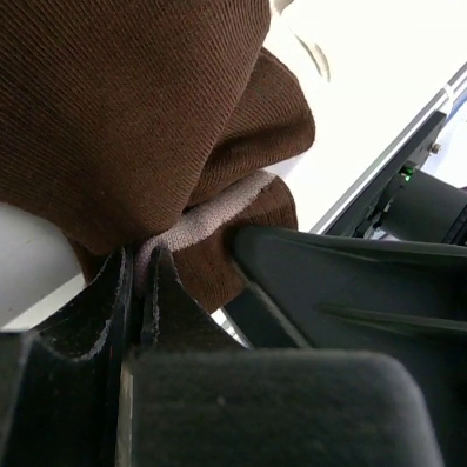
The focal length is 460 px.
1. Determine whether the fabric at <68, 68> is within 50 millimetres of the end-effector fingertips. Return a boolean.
false
